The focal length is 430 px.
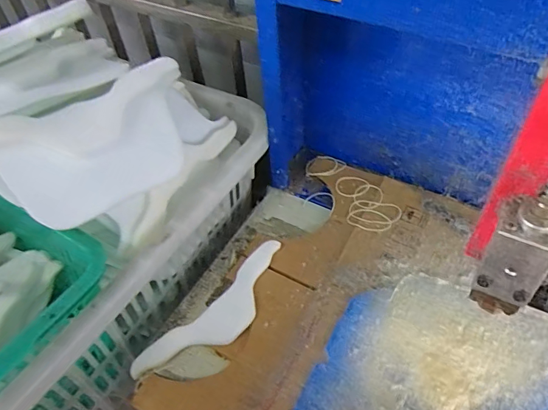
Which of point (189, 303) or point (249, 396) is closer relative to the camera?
point (249, 396)

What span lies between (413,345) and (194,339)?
0.275 m

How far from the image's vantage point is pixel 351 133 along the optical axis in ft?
2.295

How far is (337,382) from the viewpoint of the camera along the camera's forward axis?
1.631ft

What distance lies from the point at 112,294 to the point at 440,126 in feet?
1.603

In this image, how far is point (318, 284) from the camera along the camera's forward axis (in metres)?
0.588

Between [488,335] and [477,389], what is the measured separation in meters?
0.071

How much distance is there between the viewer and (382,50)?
0.587 meters

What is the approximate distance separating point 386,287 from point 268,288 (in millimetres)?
161

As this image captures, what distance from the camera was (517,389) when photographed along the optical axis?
1.553 ft

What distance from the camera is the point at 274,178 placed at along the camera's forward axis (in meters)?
0.707

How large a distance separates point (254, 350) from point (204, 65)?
565 millimetres

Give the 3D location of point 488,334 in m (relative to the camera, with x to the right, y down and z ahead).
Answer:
(0.265, 0.160, 0.518)

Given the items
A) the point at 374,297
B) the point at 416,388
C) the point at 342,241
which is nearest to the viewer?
the point at 416,388

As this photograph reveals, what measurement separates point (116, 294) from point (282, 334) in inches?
8.22

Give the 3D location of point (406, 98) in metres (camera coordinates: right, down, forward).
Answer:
(0.189, -0.152, 0.615)

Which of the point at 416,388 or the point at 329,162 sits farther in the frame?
the point at 329,162

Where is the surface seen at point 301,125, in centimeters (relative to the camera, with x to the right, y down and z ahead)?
(4.6, -13.0, 71.2)

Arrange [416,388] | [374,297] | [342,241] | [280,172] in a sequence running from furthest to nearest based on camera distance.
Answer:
[280,172], [342,241], [374,297], [416,388]

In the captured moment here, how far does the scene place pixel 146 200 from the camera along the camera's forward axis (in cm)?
54.1

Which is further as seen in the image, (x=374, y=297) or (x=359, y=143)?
(x=359, y=143)

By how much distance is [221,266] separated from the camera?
62.7 cm

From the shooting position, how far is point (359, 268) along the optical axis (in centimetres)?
59.8
